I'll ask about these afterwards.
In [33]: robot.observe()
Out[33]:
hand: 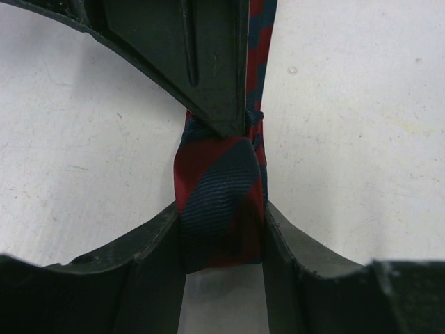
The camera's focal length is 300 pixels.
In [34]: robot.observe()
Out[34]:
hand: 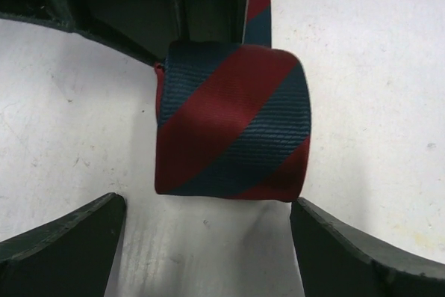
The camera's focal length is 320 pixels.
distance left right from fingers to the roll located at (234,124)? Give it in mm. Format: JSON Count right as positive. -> {"right_mm": 11}
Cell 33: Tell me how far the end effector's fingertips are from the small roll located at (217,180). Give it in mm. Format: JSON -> {"answer_mm": 35}
